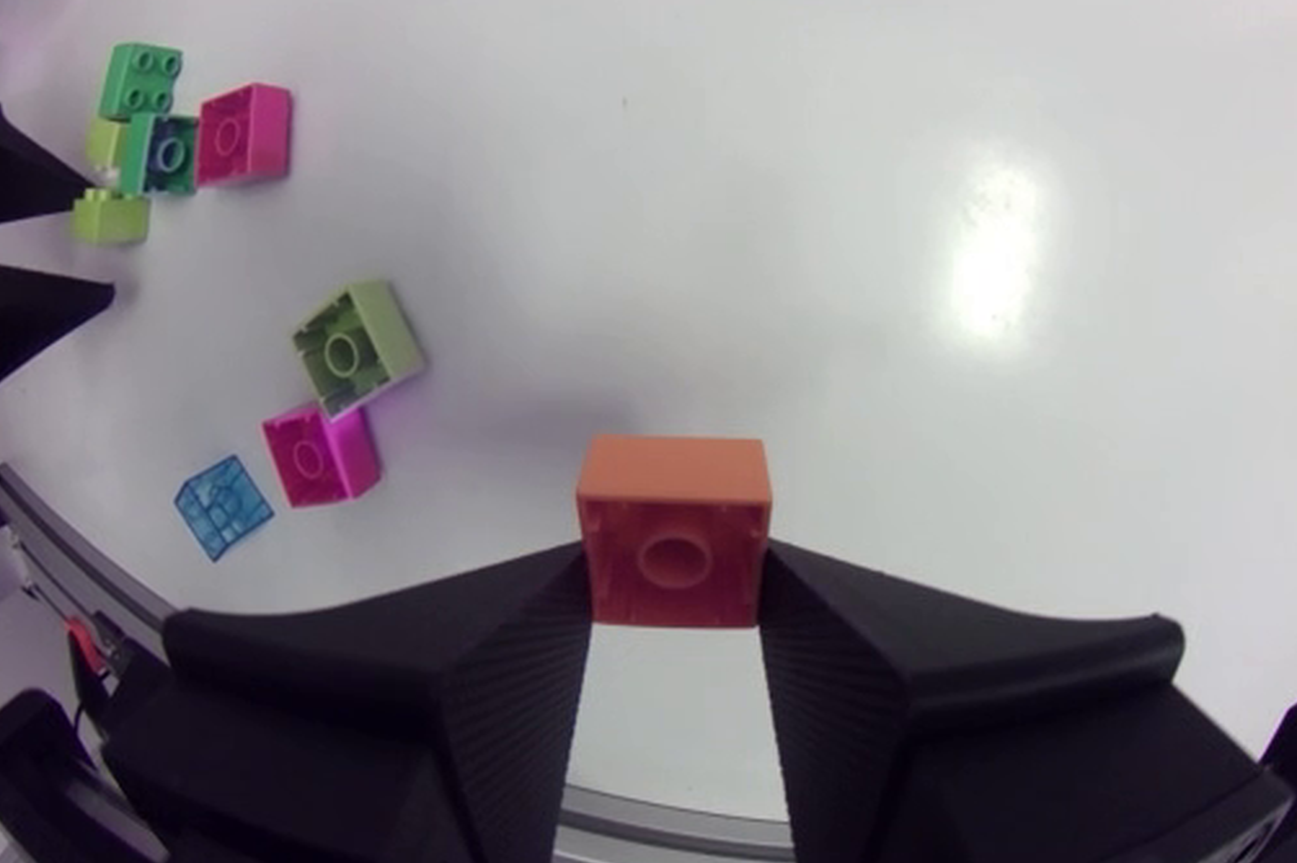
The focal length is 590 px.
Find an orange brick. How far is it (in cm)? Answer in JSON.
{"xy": [675, 533], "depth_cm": 9.3}
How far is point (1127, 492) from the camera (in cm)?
16.2
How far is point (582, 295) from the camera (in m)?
0.163
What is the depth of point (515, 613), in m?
0.060
